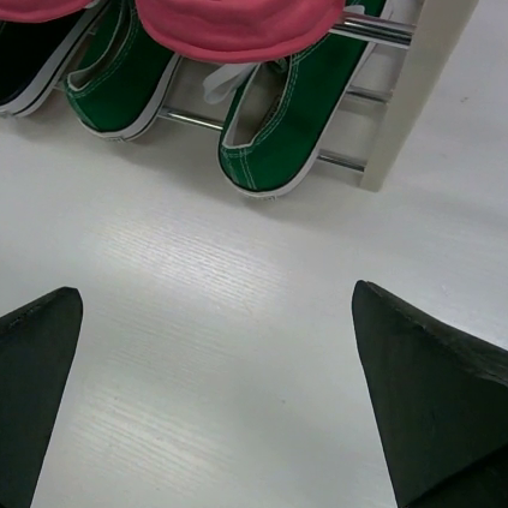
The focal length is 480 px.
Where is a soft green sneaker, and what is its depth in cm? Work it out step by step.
Position in the image: (118, 87)
Endpoints: (88, 49), (165, 92)
Span in the image = √((165 − 88)² + (92 − 49)²) = 88 px
Actual span ≈ 6.4 cm
Depth = focal length × actual span ÷ span in the image = 480 × 6.4 ÷ 88 = 34.9 cm
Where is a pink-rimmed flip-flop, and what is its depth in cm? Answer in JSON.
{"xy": [214, 1], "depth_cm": 16.4}
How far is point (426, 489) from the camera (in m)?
0.094
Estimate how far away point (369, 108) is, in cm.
38.6
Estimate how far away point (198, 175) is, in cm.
39.9
